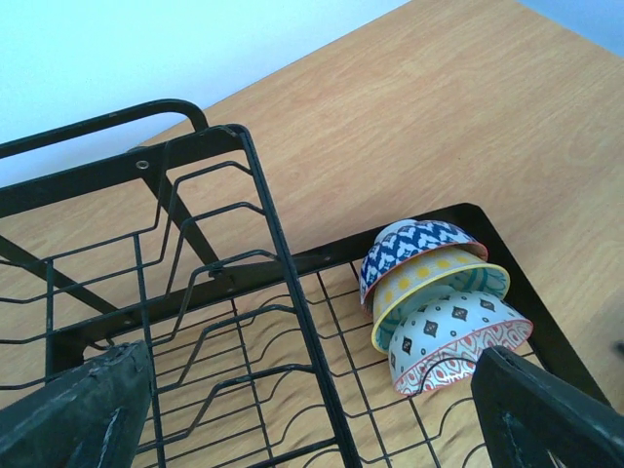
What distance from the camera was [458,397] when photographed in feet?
1.140

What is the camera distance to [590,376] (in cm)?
28.5

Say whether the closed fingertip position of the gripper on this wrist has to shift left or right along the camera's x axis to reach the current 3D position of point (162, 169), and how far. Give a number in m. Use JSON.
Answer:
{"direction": "left", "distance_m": 0.072}

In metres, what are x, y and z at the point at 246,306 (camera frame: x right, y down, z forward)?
(-0.063, 0.075, 0.382)

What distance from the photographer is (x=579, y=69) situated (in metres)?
0.542

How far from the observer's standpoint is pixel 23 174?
1.527ft

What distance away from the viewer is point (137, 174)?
193 mm

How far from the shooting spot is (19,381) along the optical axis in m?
0.373

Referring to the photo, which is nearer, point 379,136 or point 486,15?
point 379,136

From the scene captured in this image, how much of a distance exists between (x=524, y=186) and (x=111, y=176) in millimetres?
443

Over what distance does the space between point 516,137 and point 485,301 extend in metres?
0.307

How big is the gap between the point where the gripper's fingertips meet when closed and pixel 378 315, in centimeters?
20.9

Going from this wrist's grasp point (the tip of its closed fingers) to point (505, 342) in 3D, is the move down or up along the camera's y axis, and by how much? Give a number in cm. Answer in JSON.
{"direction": "down", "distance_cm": 6.1}

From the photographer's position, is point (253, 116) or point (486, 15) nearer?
point (253, 116)

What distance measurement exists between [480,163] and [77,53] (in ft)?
1.563

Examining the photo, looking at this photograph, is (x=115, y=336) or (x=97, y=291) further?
(x=97, y=291)

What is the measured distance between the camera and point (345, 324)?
38.1cm

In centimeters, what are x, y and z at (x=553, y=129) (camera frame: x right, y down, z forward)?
(31.8, -13.3, 49.2)

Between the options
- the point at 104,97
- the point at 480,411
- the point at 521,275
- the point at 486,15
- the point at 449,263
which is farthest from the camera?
the point at 486,15

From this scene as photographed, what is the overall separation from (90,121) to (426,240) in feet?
0.763

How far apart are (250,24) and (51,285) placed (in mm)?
420

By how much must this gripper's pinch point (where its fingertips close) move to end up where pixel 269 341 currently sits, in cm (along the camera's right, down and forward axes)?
(-3.9, 7.3, 27.2)

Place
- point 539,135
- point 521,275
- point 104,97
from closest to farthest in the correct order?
1. point 521,275
2. point 104,97
3. point 539,135

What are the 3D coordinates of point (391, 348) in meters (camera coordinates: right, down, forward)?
(0.065, 0.092, 0.300)

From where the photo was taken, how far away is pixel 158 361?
36.7 cm

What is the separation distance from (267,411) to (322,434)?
5.3 cm

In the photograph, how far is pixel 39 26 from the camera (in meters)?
0.366
